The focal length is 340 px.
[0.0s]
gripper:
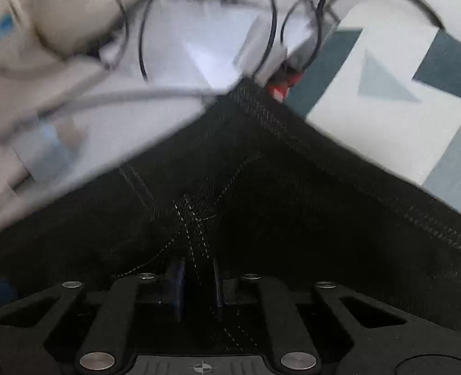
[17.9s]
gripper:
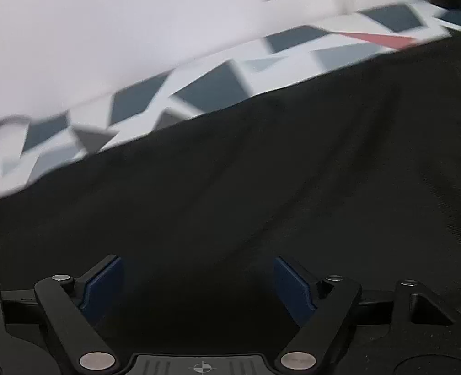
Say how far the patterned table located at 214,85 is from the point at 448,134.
It's about 12.1 in.
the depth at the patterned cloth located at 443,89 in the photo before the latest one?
Its depth is about 9.2 in.
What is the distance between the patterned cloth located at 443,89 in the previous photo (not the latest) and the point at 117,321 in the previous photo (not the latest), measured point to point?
Approximately 11.2 in.
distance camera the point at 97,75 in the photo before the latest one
Depth: 14.2 in.
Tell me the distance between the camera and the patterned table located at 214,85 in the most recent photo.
17.8 in.
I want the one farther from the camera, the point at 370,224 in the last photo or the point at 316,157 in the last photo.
The point at 316,157 in the last photo lies farther out.
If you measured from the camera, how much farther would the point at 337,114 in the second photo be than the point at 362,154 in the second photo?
I'd say 1.8 in.
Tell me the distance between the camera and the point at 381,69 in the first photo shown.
Looks like 10.6 in.
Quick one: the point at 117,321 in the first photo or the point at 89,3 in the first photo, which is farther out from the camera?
My answer is the point at 89,3 in the first photo.
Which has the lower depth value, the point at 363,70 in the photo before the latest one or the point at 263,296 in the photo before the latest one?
The closer one is the point at 263,296 in the photo before the latest one.
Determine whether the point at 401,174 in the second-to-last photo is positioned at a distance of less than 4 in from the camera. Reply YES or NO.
NO
